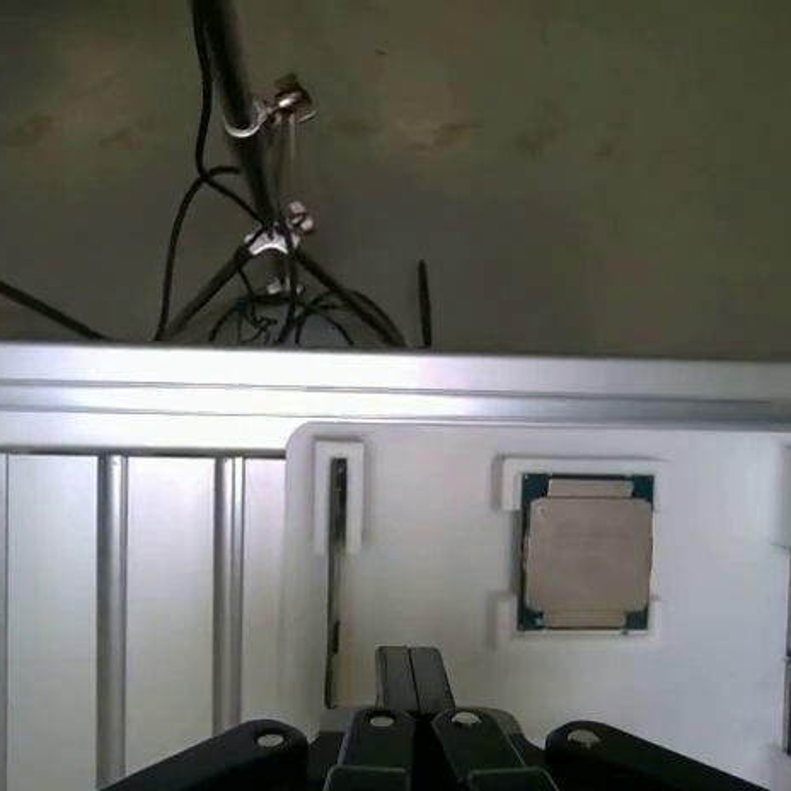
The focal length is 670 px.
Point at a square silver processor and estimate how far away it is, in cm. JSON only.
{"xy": [587, 544], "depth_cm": 21.8}
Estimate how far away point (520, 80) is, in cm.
110.7
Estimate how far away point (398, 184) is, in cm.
108.2
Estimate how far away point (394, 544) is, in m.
0.228
